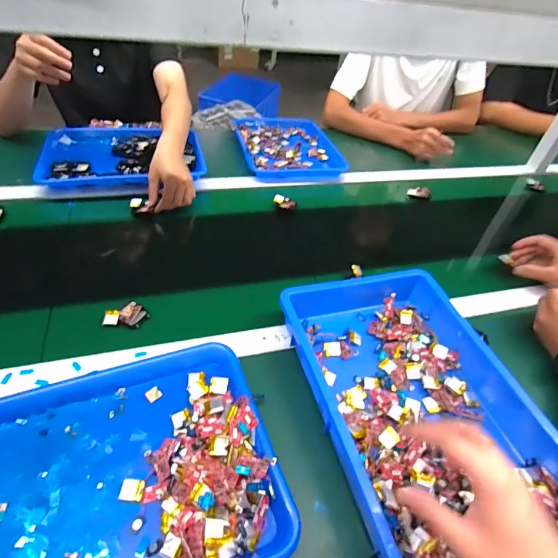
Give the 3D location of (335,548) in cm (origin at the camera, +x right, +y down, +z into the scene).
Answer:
(5.6, 26.6, 36.2)

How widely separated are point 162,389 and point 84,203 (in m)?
0.47

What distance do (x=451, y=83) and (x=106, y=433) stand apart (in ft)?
4.16

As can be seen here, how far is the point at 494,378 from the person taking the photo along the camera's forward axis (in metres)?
0.48

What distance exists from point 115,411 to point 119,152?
1.980ft

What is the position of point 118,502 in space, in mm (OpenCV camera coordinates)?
(-159, 221, 363)

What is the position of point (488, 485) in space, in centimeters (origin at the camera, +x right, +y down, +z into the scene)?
(15.7, 15.5, 27.5)

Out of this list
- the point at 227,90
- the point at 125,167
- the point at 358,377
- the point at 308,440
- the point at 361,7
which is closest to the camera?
the point at 361,7

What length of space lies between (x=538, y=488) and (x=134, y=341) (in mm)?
519

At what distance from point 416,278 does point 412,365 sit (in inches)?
5.70

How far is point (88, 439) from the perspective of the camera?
403 mm

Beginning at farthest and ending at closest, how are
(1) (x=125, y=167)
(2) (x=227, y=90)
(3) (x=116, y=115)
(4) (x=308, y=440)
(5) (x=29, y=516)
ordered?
1. (2) (x=227, y=90)
2. (3) (x=116, y=115)
3. (1) (x=125, y=167)
4. (4) (x=308, y=440)
5. (5) (x=29, y=516)

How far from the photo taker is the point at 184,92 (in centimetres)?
79.4

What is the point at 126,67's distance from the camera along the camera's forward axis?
0.90m

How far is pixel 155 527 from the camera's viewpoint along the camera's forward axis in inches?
13.99

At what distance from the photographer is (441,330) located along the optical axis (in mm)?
549

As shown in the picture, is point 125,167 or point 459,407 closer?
point 459,407

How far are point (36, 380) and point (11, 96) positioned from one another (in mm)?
619

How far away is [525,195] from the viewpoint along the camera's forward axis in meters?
1.08

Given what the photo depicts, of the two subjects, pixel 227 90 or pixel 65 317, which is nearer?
pixel 65 317

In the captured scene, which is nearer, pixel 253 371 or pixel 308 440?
pixel 308 440

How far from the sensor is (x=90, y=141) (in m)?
0.85

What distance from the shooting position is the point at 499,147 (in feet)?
4.04
